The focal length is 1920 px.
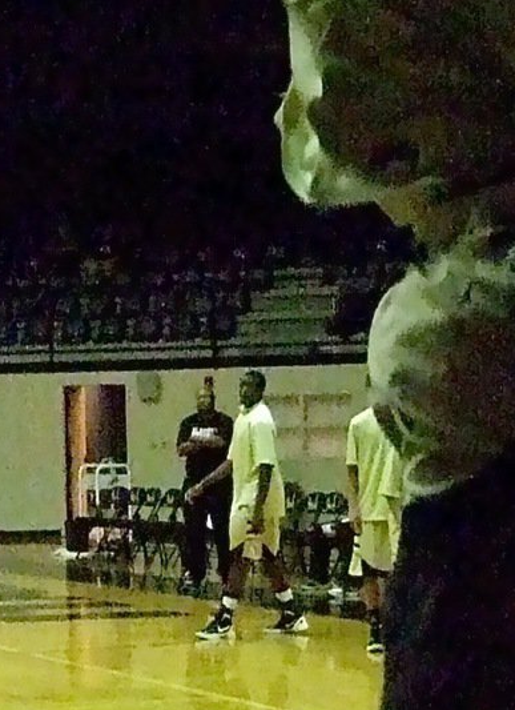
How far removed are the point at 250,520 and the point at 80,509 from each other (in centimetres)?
1195

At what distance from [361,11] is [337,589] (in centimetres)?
1286

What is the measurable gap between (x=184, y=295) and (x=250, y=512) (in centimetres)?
1107

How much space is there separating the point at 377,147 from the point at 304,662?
28.0 feet

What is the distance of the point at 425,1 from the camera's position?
1935 millimetres

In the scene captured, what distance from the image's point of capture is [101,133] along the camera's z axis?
21.5 metres

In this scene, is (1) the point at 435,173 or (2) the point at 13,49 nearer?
(1) the point at 435,173

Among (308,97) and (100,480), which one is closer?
(308,97)

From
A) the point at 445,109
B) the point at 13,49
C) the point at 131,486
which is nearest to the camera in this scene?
the point at 445,109

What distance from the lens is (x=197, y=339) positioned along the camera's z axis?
22330mm

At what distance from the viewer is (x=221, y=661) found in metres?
10.4

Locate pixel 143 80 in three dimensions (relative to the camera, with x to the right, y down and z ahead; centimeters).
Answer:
(-121, -291, 2030)

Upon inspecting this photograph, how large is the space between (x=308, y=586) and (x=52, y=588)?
219 centimetres

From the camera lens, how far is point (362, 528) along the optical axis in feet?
35.8

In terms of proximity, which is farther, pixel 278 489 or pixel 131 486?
pixel 131 486

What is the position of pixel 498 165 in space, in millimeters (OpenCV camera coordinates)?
(249, -195, 1991)

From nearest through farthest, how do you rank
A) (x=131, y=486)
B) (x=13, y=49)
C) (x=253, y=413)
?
(x=253, y=413) < (x=13, y=49) < (x=131, y=486)

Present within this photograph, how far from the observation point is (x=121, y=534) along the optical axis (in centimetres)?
1918

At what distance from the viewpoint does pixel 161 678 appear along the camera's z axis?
9591 mm

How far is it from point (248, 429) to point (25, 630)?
1.97 metres

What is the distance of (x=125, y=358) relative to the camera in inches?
886

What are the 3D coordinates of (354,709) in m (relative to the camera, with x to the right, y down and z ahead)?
(0.41, 1.50, 8.37)

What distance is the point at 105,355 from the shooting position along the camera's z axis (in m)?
22.8
